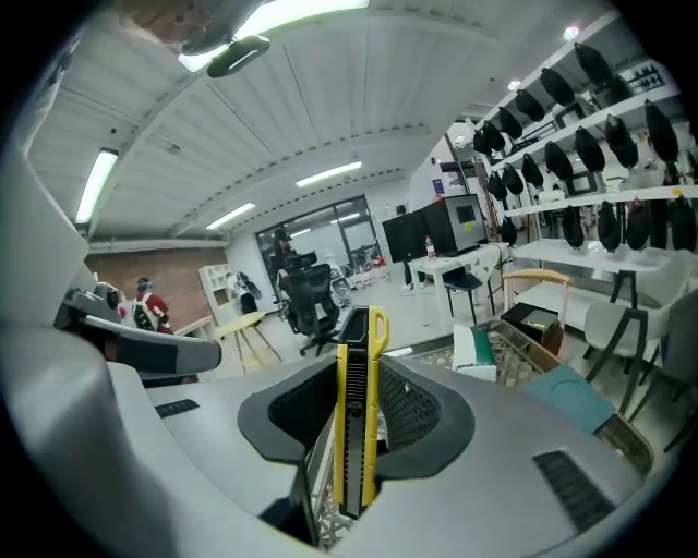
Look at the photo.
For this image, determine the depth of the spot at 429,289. 9.2 ft
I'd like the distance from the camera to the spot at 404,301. 8.7 ft
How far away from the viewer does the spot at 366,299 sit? 11.0 ft
